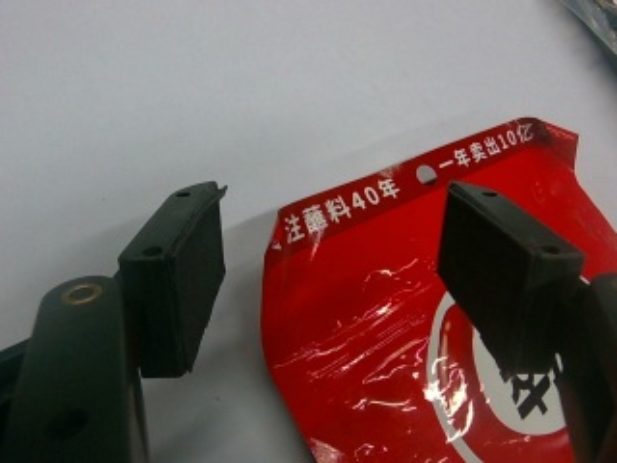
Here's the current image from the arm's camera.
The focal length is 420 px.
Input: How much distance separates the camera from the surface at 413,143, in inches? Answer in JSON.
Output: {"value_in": 6.5}
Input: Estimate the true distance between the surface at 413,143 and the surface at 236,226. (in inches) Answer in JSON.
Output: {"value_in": 3.2}
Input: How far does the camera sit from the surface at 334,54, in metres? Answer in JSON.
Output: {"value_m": 0.173}
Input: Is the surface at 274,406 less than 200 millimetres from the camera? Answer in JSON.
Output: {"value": true}
